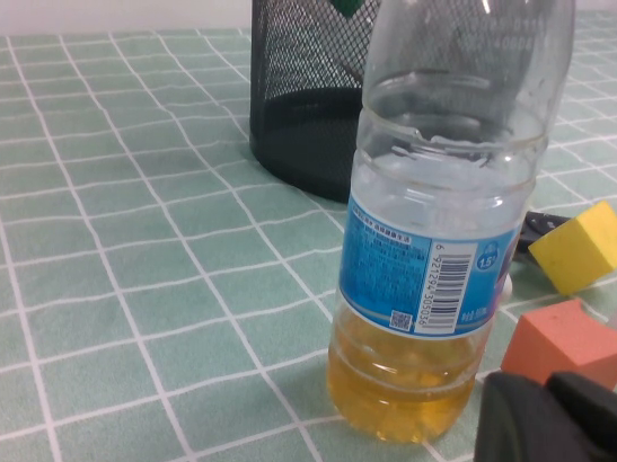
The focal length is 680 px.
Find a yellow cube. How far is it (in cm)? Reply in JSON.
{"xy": [588, 247], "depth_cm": 37.0}
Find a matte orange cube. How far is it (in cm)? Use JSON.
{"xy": [557, 338], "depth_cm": 29.5}
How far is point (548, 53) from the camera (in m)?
0.202
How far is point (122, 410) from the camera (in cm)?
29.3
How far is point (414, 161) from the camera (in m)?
0.217
